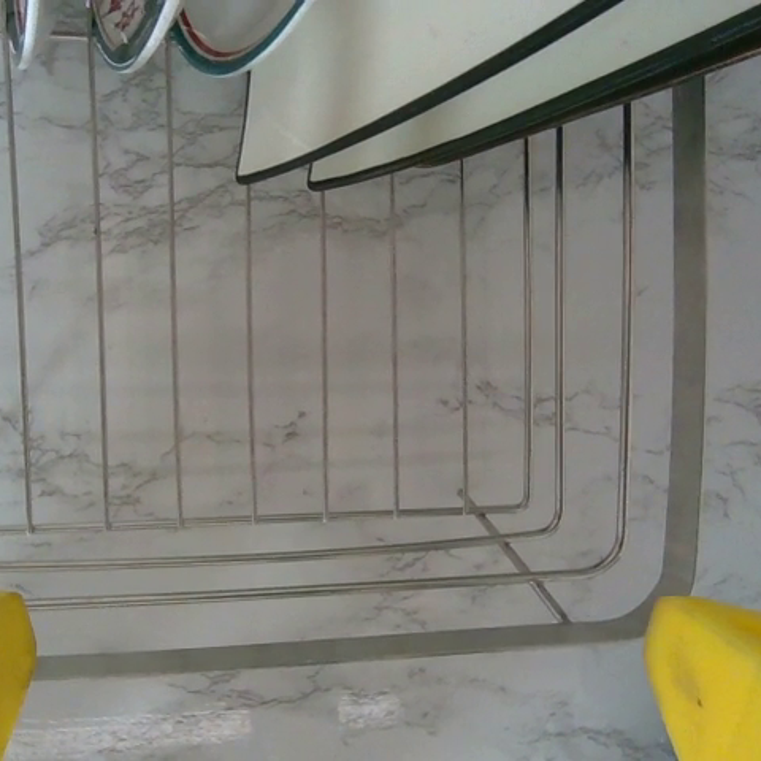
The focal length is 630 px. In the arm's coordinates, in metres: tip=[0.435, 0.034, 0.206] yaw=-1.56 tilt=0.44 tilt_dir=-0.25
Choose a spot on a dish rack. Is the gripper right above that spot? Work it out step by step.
Dish rack: at (126, 566)
Spot straight below the gripper: (289, 463)
Error right in the image: about -0.071 m
Error up in the image: about -0.045 m
Image right, in the arm's axes = (cos(yaw), sin(yaw)) = (cos(-1.56), sin(-1.56)) = (0.011, -1.000)
Image up, in the arm's axes = (-sin(yaw), cos(yaw)) = (1.000, 0.011)
Move = error right * image right + error up * image up = -0.071 * (0.011, -1.000) + (-0.045) * (1.000, 0.011) = (-0.046, 0.071) m
New position = tip + move = (0.435, 0.034) + (-0.046, 0.071) = (0.389, 0.105) m
Length of the move = sqrt((-0.046)^2 + 0.071^2) = 0.085 m
Lined up (within 0.02 m)? 0.085 >= 0.02, so no
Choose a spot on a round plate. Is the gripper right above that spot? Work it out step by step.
Round plate: at (35, 27)
Spot straight below the gripper: (289, 463)
Error right in the image: about -0.075 m
Error up in the image: about 0.135 m
Image right, in the arm's axes = (cos(yaw), sin(yaw)) = (cos(-1.56), sin(-1.56)) = (0.011, -1.000)
Image up, in the arm's axes = (-sin(yaw), cos(yaw)) = (1.000, 0.011)
Move = error right * image right + error up * image up = -0.075 * (0.011, -1.000) + 0.135 * (1.000, 0.011) = (0.134, 0.076) m
New position = tip + move = (0.435, 0.034) + (0.134, 0.076) = (0.569, 0.110) m
Length of the move = sqrt(0.134^2 + 0.076^2) = 0.154 m
Lined up (within 0.02 m)? 0.154 >= 0.02, so no
